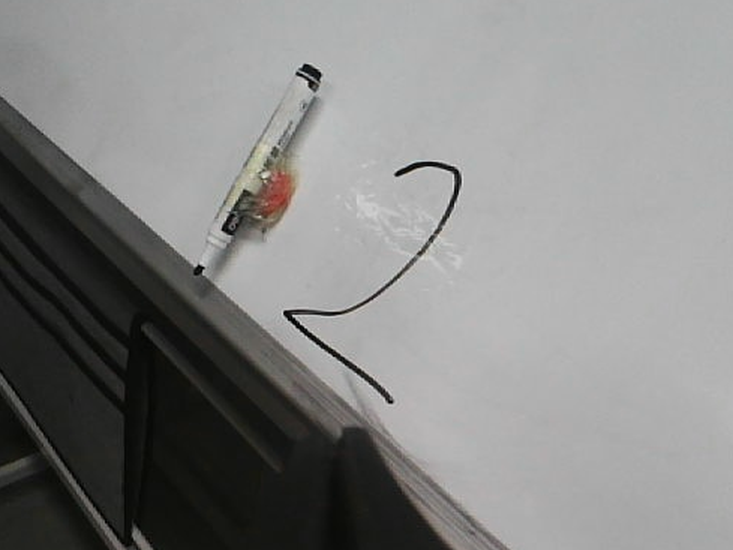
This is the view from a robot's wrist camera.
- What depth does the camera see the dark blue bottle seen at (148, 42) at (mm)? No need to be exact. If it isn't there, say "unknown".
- unknown
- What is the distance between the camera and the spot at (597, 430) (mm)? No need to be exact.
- Approx. 317 mm
